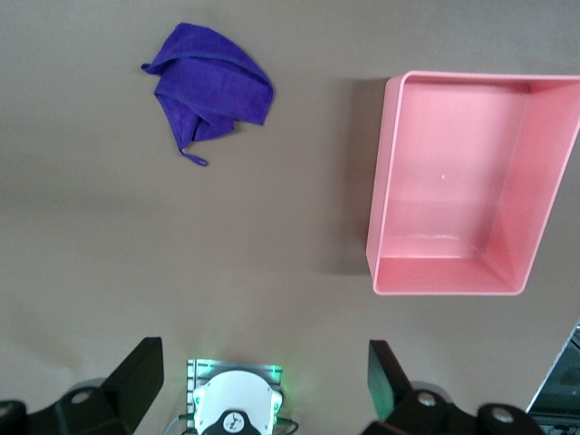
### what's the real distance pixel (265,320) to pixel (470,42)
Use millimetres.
579 mm

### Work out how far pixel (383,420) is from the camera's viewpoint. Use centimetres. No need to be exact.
9 cm

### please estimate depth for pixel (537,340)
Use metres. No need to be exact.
0.73 m

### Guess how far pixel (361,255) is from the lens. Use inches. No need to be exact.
25 in

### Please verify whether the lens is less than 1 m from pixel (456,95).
yes

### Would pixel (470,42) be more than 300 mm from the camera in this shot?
yes

